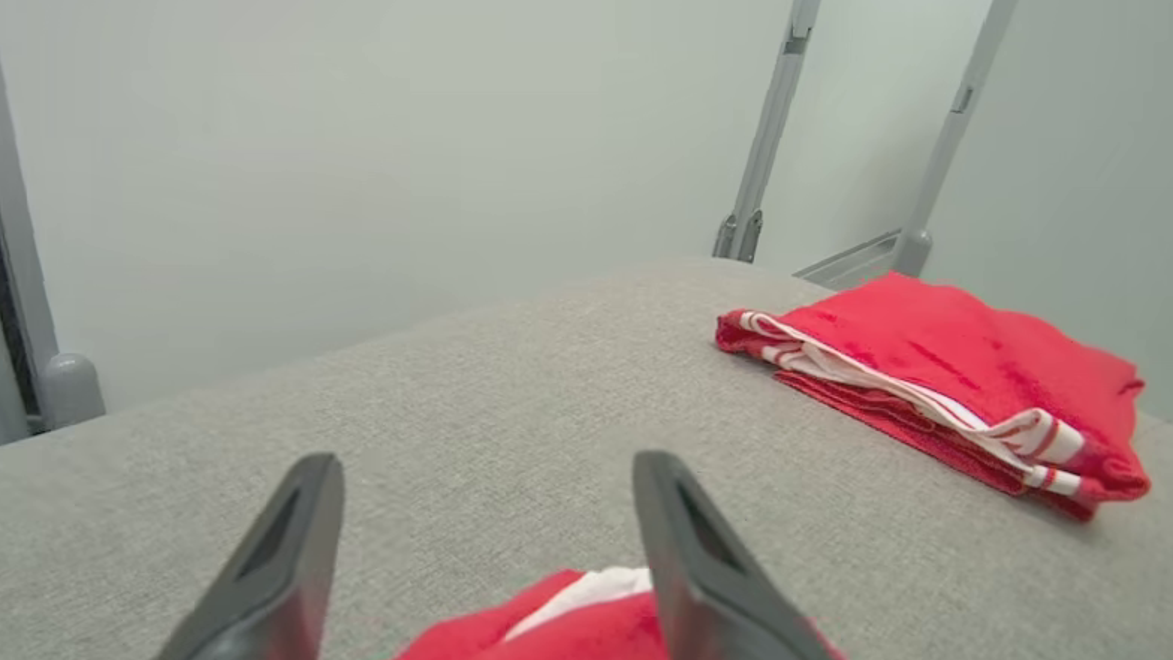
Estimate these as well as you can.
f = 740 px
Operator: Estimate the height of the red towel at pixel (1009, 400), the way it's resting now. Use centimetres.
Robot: 4.4 cm
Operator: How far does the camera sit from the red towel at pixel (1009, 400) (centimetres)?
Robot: 34.6 cm
